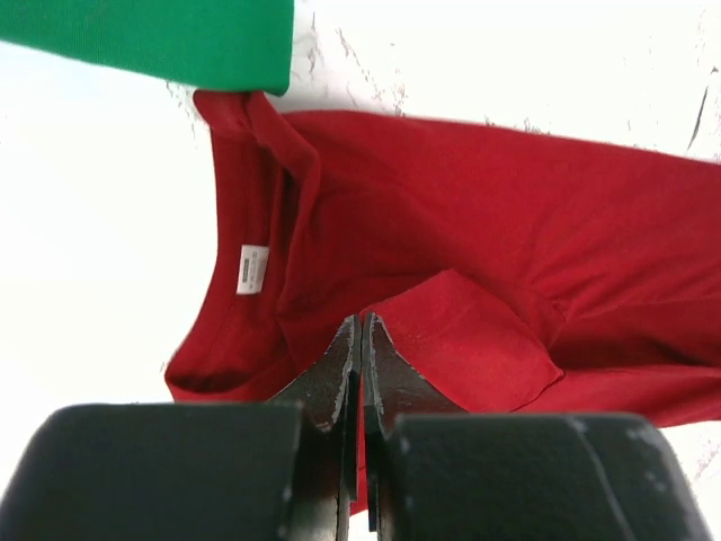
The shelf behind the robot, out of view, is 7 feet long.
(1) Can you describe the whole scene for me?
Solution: A red piece of clothing lies loosely bunched across a white surface with dark scuff marks. A green piece of cloth pokes in from the top left corner, and a small white tag is visible on the left part of the red fabric. Two dark gripper fingers come in from the bottom and meet near the middle.
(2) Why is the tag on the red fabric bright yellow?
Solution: The tag on the red fabric is actually white, not yellow.
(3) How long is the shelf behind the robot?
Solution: 7 feet
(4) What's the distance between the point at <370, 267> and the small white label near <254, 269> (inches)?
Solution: around 3 in
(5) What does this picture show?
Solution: A dark gripper is held over a crumpled red garment on a scuffed white surface, with a piece of green fabric at the top left.
